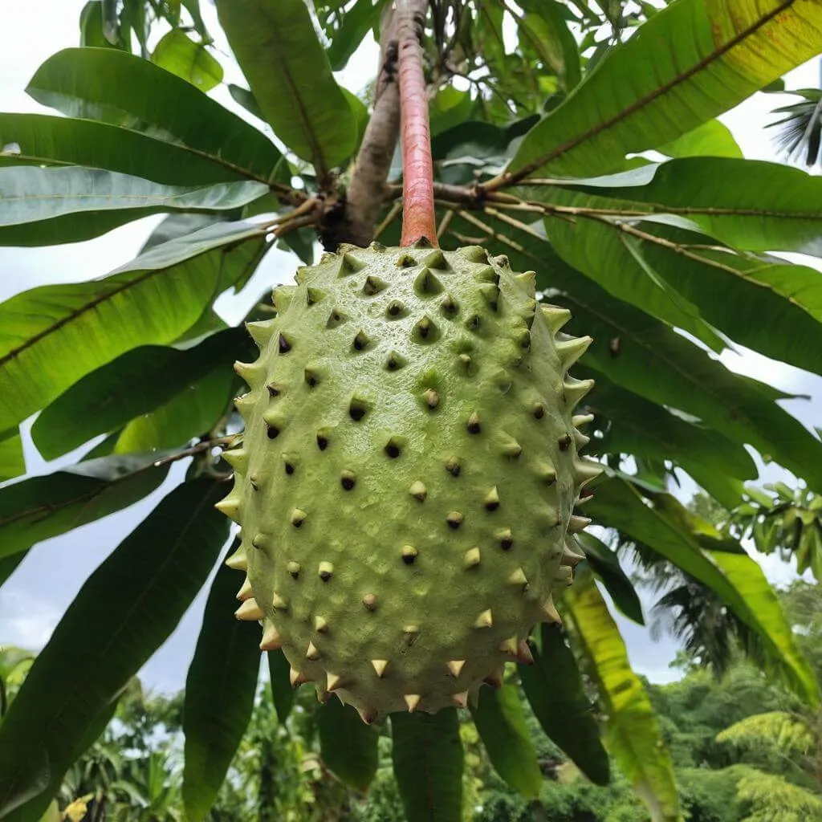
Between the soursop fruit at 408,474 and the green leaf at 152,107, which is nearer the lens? the soursop fruit
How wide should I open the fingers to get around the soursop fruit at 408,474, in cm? 14.6 cm
